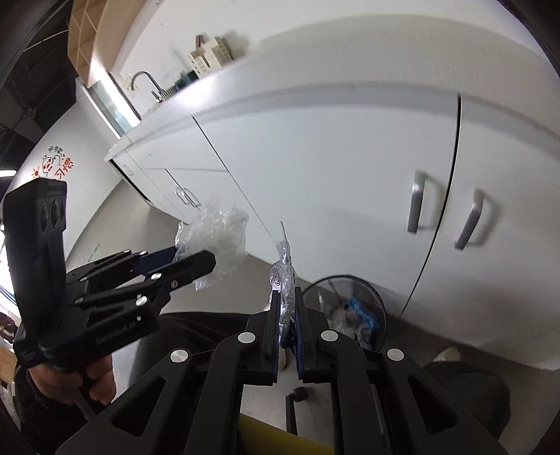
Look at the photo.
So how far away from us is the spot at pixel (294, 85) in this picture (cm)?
around 16.9 centimeters
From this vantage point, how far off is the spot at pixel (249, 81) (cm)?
around 18.6 centimeters
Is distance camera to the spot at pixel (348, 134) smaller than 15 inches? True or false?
true
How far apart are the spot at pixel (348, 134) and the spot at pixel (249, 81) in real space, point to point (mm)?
around 126 millimeters
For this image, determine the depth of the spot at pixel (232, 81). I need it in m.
around 0.195 meters
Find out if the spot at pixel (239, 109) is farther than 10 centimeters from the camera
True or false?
true
